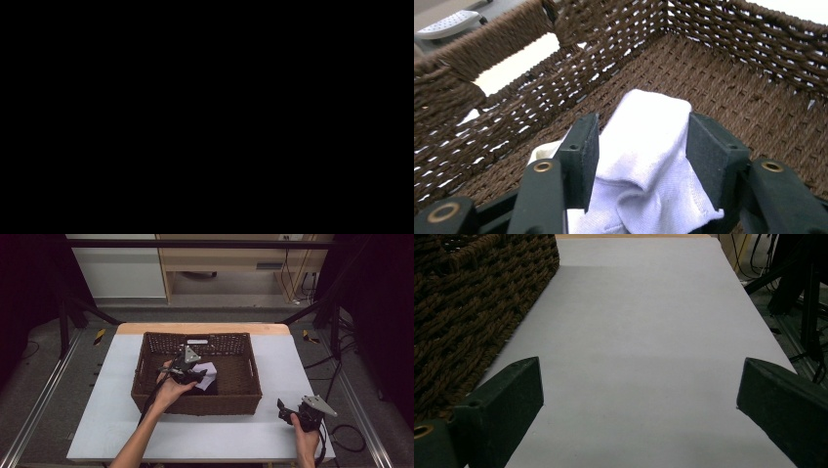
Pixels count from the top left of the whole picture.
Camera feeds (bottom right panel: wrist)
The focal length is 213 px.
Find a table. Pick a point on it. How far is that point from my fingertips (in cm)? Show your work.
Where the fingertips would meet: at (637, 363), depth: about 11.2 cm
Table: at (648, 322), depth: about 23.0 cm
Forward = object depth - fingertip depth = 23.0 - 11.2 = 11.8 cm
Right of the fingertips: about 2.2 cm
Down from the fingertips: about -3.7 cm
Distance = sqrt(forward^2 + right^2 + down^2) = sqrt(11.8^2 + 2.2^2 + (-3.7)^2) = 12.6 cm
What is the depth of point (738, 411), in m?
0.15
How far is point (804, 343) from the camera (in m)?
1.00
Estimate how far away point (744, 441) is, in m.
0.14
